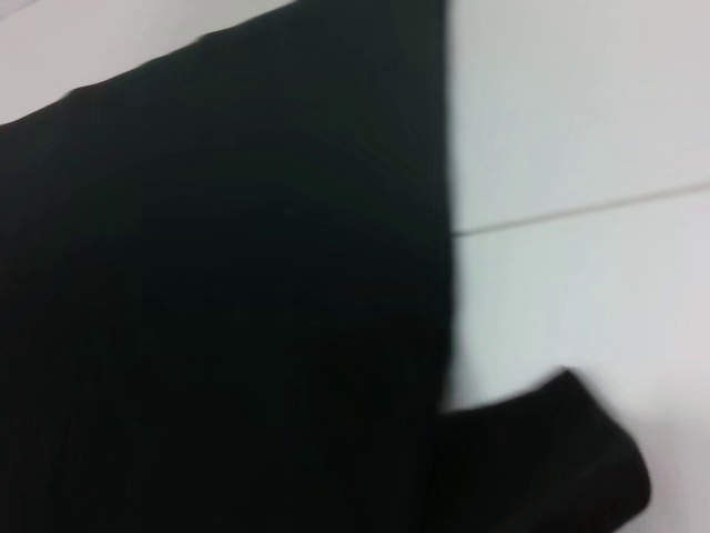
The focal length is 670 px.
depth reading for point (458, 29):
47.1cm
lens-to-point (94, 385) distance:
41.3cm
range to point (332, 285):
37.3cm
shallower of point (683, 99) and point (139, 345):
point (683, 99)
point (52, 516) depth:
36.6cm
